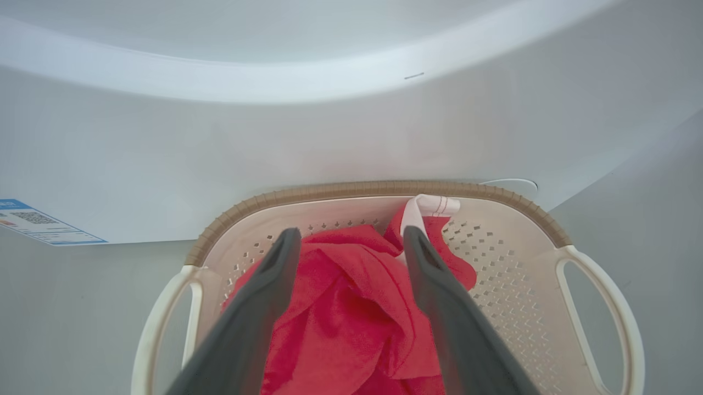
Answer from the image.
As the crow flies, the surface at 59,260 to the surface at 254,28 is 17 inches.
distance from the surface at 316,78 to the surface at 637,302 is roughly 20 inches
The surface at 316,78 sits 6 inches from the camera.
Between the surface at 634,335 and the surface at 59,260, the one closer to the camera is the surface at 634,335.
The surface at 424,69 is at a depth of 5 inches.
As far as I can tell, the surface at 254,28 is 5 inches from the camera.
